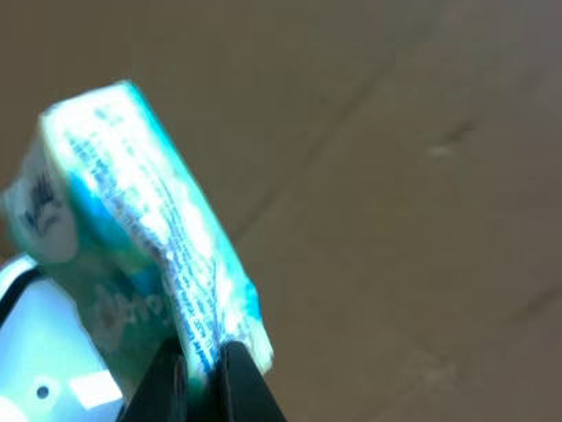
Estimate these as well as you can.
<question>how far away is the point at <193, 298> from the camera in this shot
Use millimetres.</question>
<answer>The z-distance from the camera to the point at <193, 298> is 87 mm.</answer>
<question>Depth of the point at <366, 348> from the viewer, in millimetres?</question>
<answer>Along the camera's viewing axis, the point at <366, 348> is 296 mm out.</answer>
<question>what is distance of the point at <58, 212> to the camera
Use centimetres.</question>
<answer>From the lens, the point at <58, 212> is about 8.6 cm away.</answer>
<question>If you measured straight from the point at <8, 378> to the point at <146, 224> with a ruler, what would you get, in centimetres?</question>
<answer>Measured point to point, the point at <8, 378> and the point at <146, 224> are 13.2 cm apart.</answer>
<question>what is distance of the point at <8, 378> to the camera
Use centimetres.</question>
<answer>In this image, the depth of the point at <8, 378> is roughly 16.5 cm.</answer>
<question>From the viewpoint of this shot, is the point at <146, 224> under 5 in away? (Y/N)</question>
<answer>Y</answer>
